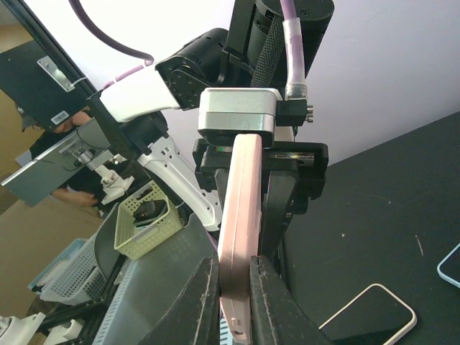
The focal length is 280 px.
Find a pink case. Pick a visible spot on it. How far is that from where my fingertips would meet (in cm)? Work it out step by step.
Where the fingertips would meet: at (235, 271), depth ≈ 9.6 cm
Pink case: at (238, 240), depth ≈ 9.7 cm
Forward = object depth - fingertip depth = 9.7 - 9.6 = 0.1 cm
Right of the fingertips ≈ 0.1 cm
Down from the fingertips ≈ -1.0 cm
Total distance = √(forward² + right² + down²) = √(0.1² + 0.1² + (-1.0)²) = 1.0 cm
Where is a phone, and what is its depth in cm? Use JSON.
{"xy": [376, 318], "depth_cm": 39.9}
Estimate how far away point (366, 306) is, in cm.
42.0
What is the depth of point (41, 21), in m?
0.69
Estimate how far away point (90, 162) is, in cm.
96.2
